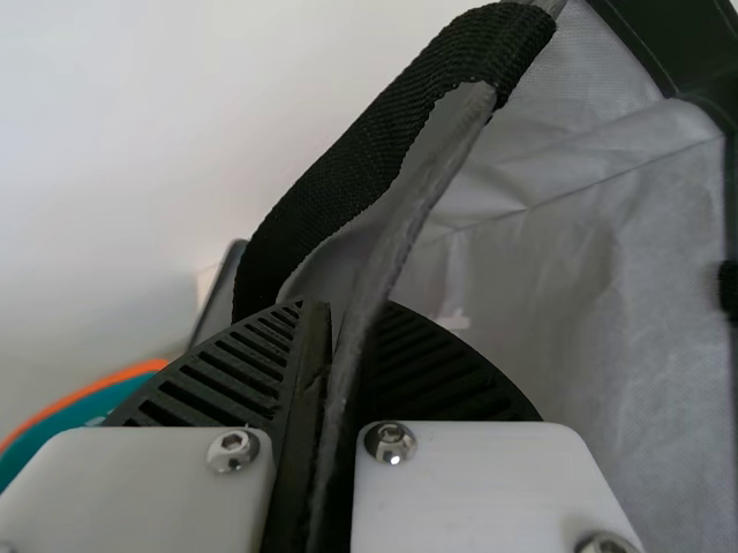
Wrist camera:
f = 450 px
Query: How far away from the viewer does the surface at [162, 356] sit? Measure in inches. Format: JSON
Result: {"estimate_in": 29.7}
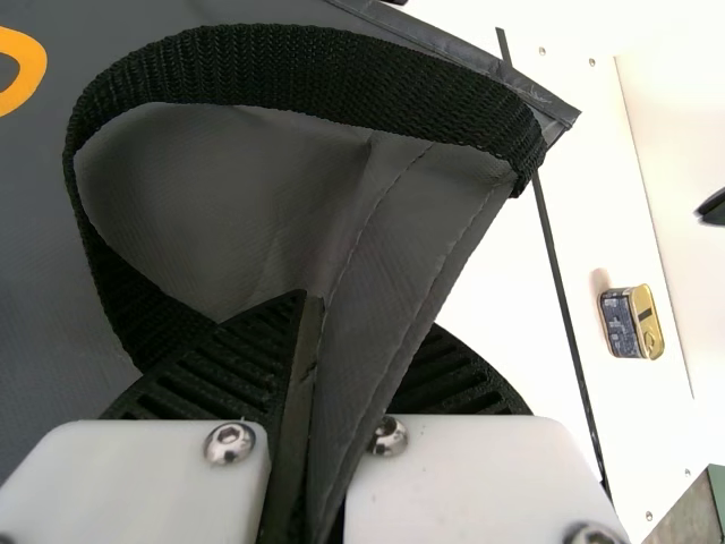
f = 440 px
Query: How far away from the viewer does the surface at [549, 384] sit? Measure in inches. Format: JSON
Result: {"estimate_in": 20.4}
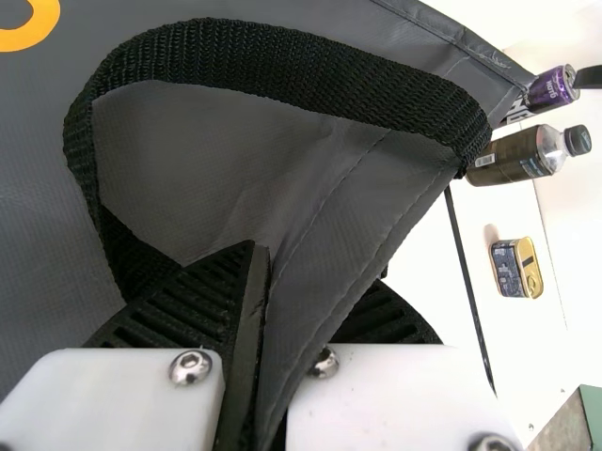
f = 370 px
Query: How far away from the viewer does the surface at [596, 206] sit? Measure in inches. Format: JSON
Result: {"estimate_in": 26.2}
